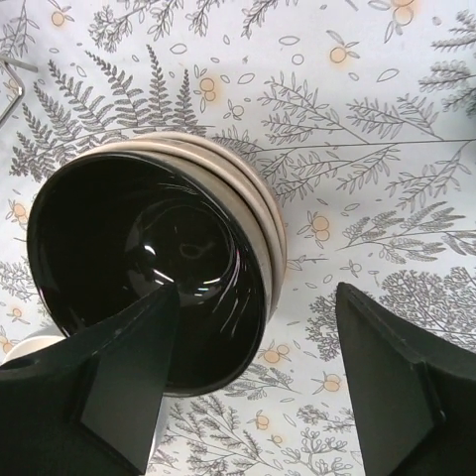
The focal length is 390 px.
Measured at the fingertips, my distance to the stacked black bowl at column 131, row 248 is 98 millimeters.
